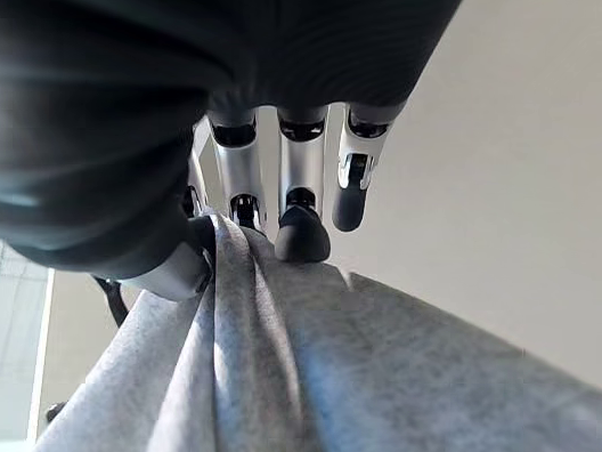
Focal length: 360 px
Judging by eye, the surface at 208,251 is 11.2 centimetres from the camera.
The surface at 262,418 has a depth from the camera of 7.4 centimetres.
The range from the camera to the surface at 311,179 is 15.1 centimetres.
In this photo, of the surface at 188,243 and the surface at 250,256, the one closer to the camera is the surface at 188,243.
The surface at 115,255 has a depth from the camera of 7.2 centimetres.
Judging by eye, the surface at 149,421 is 7.4 centimetres from the camera.
The straight-line distance between the surface at 208,251 and the surface at 311,179 is 5.9 centimetres.
